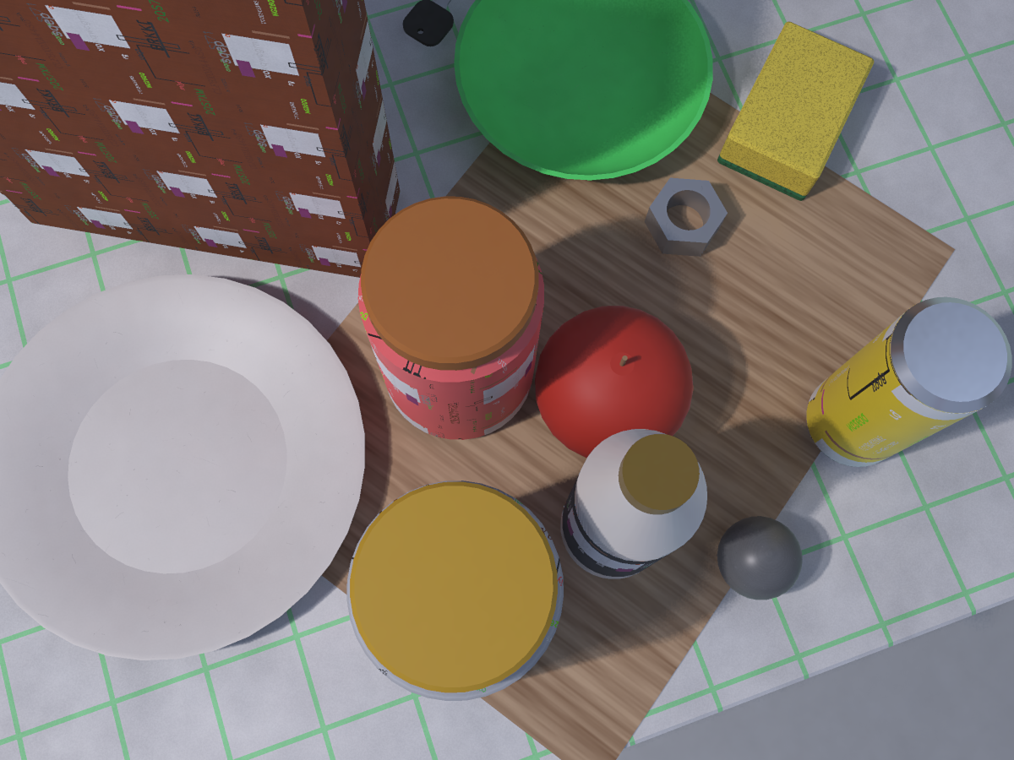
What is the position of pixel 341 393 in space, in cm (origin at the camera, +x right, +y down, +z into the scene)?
(-8.9, 0.7, 55.9)

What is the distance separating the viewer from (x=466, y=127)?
62.5 centimetres

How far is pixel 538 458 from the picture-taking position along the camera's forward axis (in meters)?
0.571

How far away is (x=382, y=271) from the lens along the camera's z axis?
1.455 feet

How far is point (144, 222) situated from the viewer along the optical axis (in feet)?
1.869

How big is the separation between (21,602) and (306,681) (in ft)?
0.488

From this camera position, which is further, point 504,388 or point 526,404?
point 526,404

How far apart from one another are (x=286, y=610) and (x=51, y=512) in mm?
139

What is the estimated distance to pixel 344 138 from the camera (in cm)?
44.2

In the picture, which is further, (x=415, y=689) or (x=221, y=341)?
(x=221, y=341)

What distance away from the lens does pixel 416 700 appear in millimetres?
537

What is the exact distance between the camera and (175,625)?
1.739 ft

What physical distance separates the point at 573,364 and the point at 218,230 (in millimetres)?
208

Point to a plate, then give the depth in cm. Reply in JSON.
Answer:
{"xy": [173, 466], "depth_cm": 56.2}

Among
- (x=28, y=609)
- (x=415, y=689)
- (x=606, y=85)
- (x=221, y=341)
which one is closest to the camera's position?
(x=415, y=689)

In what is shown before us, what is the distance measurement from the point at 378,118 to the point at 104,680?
31.9 cm

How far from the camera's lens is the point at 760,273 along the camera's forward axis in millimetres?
602

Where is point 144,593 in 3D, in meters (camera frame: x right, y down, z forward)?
(-0.188, 0.111, 0.540)

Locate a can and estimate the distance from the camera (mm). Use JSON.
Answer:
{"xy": [910, 382], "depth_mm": 448}
